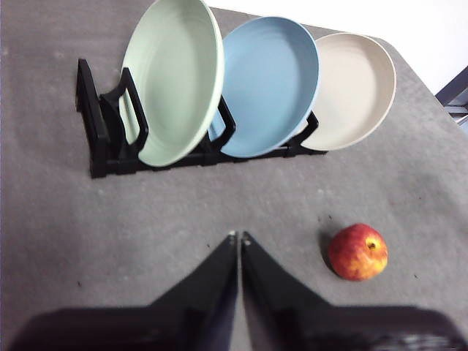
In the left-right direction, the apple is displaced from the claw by 155 mm to the right.
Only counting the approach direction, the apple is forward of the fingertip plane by 258 mm.
